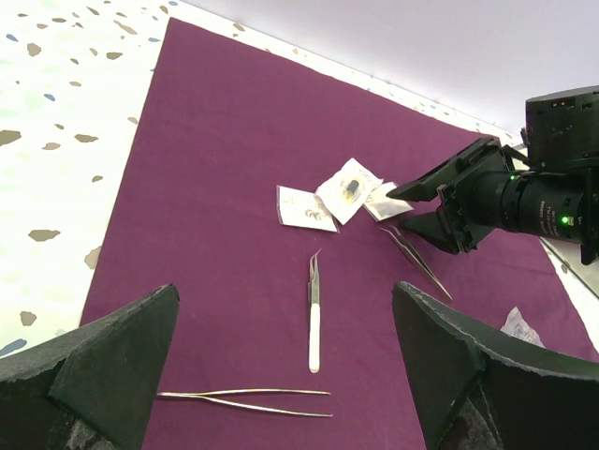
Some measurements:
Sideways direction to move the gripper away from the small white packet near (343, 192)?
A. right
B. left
B. left
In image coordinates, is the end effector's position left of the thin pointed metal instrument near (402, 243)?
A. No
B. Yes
B. Yes
